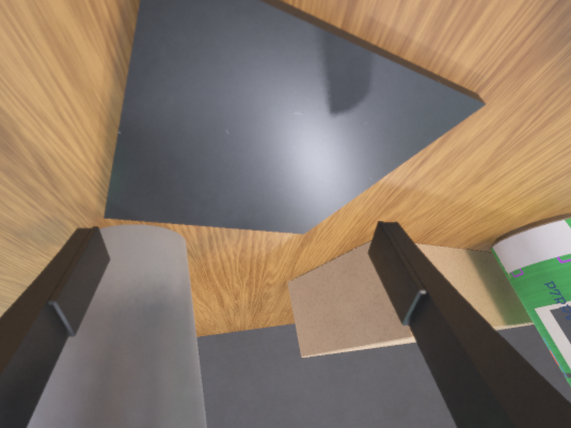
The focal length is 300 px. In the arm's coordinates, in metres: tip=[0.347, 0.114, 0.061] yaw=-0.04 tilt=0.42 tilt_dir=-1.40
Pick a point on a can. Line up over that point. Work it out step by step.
Can: at (556, 288)
Spot straight below the gripper: (234, 183)
Offset right in the image ≈ 0.209 m
Offset up in the image ≈ -0.105 m
Image right, in the arm's axes = (cos(yaw), sin(yaw)) = (cos(-0.04), sin(-0.04)) = (0.999, -0.040)
Image up, in the arm's axes = (-sin(yaw), cos(yaw)) = (0.040, 0.999)
Move = offset right * image right + offset up * image up = 0.209 * (0.999, -0.040) + (-0.105) * (0.040, 0.999) = (0.205, -0.113) m
Goal = tip + move = (0.347, 0.114) + (0.205, -0.113) = (0.552, 0.001) m
Distance to move = sqrt(0.205^2 + (-0.113)^2) = 0.234 m
Already lined up (within 0.02 m)? 0.234 >= 0.02, so no
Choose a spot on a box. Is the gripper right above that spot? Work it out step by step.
Box: at (365, 312)
Spot straight below the gripper: (234, 183)
Offset right in the image ≈ 0.082 m
Offset up in the image ≈ -0.116 m
Image right, in the arm's axes = (cos(yaw), sin(yaw)) = (cos(-0.04), sin(-0.04)) = (0.999, -0.040)
Image up, in the arm's axes = (-sin(yaw), cos(yaw)) = (0.040, 0.999)
Move = offset right * image right + offset up * image up = 0.082 * (0.999, -0.040) + (-0.116) * (0.040, 0.999) = (0.077, -0.119) m
Goal = tip + move = (0.347, 0.114) + (0.077, -0.119) = (0.424, -0.005) m
Distance to move = sqrt(0.077^2 + (-0.119)^2) = 0.142 m
Lined up (within 0.02 m)? 0.142 >= 0.02, so no
